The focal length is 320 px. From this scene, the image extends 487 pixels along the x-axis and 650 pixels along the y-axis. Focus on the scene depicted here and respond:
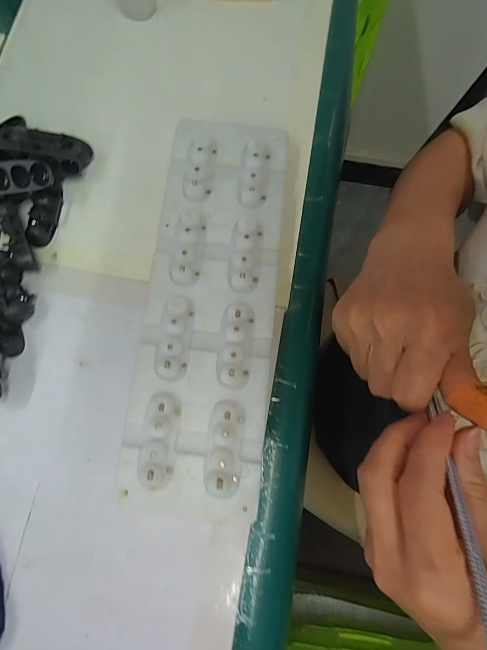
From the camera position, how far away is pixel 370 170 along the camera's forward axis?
1226mm

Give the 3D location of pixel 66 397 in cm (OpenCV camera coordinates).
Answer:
(-14.2, 5.7, 23.5)

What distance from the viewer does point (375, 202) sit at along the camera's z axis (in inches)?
49.74

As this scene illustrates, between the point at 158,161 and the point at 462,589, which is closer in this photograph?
the point at 462,589

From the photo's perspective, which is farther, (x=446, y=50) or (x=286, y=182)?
(x=446, y=50)

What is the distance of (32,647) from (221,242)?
0.315 meters

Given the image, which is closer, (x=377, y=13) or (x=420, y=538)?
(x=420, y=538)

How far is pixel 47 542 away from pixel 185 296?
20.4cm

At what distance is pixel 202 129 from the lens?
28.0 centimetres

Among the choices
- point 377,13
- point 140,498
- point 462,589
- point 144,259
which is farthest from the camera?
point 377,13

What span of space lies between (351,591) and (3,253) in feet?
1.882

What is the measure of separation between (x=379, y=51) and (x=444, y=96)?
0.337 meters

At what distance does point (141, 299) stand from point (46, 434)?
128 millimetres

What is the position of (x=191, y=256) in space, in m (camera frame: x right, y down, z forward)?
(-0.043, -0.054, 0.248)

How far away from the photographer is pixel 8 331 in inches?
9.07

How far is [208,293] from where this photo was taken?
24.5 cm

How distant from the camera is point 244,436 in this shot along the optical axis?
22.4 centimetres

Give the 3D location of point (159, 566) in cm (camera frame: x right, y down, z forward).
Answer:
(-6.2, 17.2, 21.6)

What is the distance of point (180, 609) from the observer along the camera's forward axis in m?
0.212

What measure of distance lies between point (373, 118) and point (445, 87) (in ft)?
0.742

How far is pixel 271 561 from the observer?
8.81 inches

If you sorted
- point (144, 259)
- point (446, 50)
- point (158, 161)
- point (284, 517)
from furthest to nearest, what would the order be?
1. point (446, 50)
2. point (158, 161)
3. point (144, 259)
4. point (284, 517)

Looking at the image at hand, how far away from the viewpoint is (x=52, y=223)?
10.26 inches
